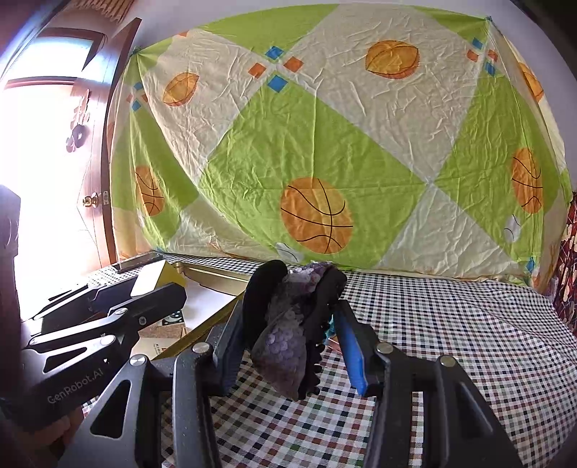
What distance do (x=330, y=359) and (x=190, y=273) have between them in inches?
12.03

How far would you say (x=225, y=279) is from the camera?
37.3cm

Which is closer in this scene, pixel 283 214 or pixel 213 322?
pixel 213 322

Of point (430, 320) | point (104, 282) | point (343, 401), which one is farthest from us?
point (104, 282)

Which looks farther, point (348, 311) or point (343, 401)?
point (343, 401)

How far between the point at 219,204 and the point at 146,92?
1.651 feet

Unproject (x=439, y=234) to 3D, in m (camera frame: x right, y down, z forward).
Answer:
(0.307, -0.028, 0.385)

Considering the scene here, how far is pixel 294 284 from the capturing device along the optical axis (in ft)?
0.333

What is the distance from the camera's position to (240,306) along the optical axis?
0.348 ft

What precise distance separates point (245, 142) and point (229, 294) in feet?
1.062

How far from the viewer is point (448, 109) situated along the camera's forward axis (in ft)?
1.017

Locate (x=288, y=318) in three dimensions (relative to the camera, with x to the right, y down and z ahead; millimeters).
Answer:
(-1, 31, 95)

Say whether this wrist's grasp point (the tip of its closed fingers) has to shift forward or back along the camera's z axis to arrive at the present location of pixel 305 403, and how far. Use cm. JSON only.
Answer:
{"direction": "forward", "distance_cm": 4.1}

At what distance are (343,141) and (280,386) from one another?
0.429 meters

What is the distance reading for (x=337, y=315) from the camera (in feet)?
0.340

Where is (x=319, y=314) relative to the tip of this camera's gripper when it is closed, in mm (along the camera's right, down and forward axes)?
(12, -6, -32)

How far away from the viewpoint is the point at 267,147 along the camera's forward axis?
1.437 ft

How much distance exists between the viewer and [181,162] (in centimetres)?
51.6

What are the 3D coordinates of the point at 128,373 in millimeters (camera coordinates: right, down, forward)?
(-58, 45, 53)

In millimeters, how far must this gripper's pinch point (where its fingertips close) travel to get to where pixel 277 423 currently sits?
118

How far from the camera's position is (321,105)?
387 mm

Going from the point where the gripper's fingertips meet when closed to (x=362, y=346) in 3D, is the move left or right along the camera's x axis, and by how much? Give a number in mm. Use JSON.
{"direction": "right", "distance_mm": 27}

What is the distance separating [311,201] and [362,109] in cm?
22.5

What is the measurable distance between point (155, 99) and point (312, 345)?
2.507ft

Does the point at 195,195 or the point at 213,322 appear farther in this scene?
the point at 195,195

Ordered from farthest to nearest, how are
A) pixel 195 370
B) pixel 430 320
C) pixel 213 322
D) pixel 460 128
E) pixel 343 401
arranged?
1. pixel 460 128
2. pixel 430 320
3. pixel 213 322
4. pixel 343 401
5. pixel 195 370

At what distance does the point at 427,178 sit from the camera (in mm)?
366
